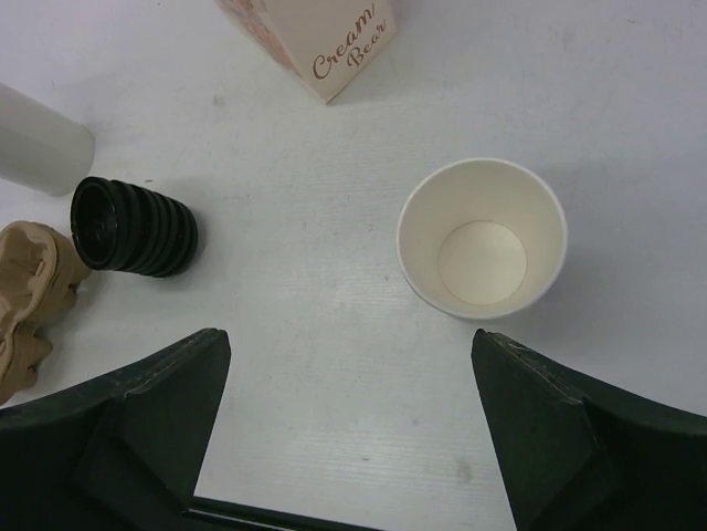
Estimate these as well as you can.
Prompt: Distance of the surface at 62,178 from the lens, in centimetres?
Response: 55.0 centimetres.

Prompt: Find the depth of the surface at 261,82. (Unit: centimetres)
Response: 50.6 centimetres.

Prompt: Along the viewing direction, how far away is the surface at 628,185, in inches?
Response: 14.3 inches.

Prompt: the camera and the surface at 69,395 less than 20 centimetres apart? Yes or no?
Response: Yes.

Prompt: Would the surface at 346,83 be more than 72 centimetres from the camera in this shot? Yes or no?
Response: No.

